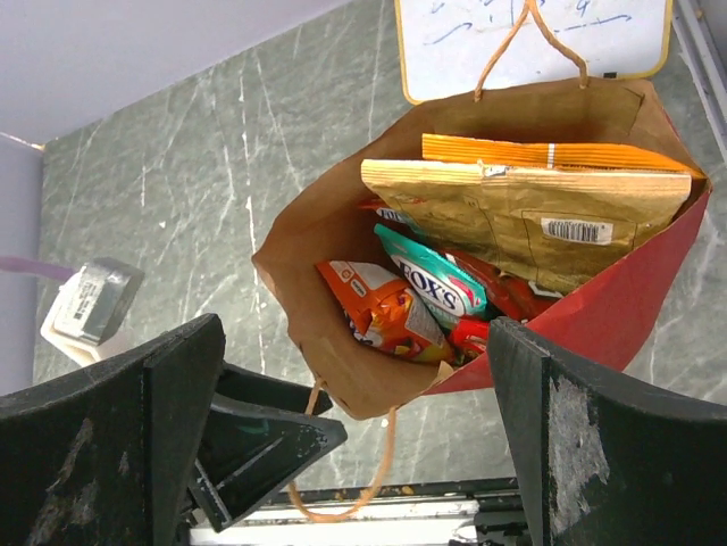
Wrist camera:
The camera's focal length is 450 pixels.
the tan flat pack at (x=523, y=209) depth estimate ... 30.8 cm
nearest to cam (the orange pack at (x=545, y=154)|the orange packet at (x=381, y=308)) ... the orange pack
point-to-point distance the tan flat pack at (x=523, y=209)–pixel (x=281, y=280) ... 20.5 cm
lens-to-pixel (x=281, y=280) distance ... 38.6 cm
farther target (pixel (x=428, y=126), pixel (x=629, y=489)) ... pixel (x=428, y=126)
